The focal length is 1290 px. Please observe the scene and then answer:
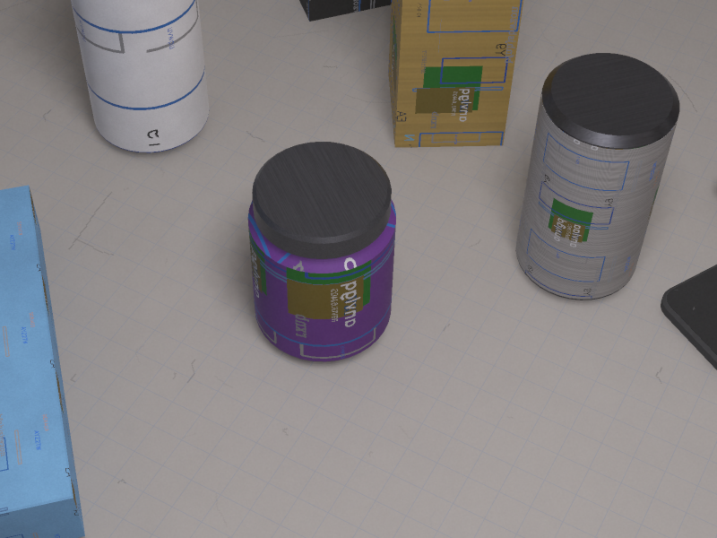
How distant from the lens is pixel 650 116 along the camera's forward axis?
60.7 centimetres

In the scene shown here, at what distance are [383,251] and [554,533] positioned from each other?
0.15m

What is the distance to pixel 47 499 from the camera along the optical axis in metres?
0.57

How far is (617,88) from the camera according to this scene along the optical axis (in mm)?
619

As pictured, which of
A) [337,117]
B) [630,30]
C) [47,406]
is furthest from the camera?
[630,30]

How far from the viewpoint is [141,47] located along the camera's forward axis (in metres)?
0.69

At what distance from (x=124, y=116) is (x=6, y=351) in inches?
6.71

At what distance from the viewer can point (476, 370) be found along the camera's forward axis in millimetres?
661

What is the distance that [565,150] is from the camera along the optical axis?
2.008ft

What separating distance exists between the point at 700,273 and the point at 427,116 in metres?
0.18

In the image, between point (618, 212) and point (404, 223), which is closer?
point (618, 212)

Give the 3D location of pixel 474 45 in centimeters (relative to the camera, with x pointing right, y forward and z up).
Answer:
(6.3, 70.4, 12.2)

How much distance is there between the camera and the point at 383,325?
0.66 m

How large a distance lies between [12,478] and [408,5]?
1.025 feet

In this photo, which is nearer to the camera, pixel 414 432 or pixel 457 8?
pixel 414 432

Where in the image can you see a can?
(594, 173)

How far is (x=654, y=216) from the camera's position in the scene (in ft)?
2.40

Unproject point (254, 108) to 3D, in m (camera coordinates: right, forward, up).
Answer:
(-0.063, 0.782, 0.097)
